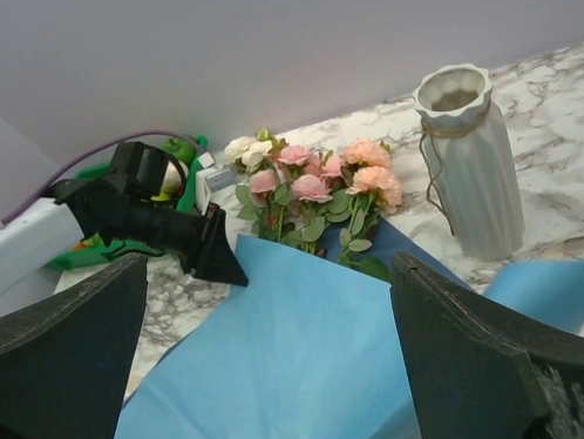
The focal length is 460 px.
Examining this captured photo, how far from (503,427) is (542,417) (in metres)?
0.013

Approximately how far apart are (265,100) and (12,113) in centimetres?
53.1

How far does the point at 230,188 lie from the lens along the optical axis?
86.8 cm

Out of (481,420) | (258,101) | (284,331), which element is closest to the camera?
(481,420)

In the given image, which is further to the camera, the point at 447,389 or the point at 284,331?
the point at 284,331

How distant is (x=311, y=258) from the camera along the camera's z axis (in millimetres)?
589

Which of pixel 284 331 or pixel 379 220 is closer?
pixel 284 331

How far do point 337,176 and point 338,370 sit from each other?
0.296 meters

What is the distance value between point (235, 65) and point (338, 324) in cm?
48.8

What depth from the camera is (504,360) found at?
0.072 meters

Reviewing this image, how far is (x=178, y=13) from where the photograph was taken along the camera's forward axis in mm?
716

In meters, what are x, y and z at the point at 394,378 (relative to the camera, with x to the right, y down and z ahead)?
(0.105, 0.163, 0.479)

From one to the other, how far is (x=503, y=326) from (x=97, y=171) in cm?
105.9

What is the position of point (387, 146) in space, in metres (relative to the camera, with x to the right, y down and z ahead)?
(0.151, -0.116, 0.730)

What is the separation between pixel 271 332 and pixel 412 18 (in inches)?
20.06

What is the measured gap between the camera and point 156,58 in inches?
31.02

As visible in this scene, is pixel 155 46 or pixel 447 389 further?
pixel 155 46

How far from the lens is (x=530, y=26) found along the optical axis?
691 mm

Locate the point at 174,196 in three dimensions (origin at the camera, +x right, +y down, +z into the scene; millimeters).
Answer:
(-218, -43, 849)

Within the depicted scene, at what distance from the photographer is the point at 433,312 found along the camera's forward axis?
0.105 meters

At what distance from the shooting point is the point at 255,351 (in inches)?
22.65

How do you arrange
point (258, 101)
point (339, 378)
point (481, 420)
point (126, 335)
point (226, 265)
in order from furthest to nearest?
point (258, 101), point (226, 265), point (339, 378), point (126, 335), point (481, 420)

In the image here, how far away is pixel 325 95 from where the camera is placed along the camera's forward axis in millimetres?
828
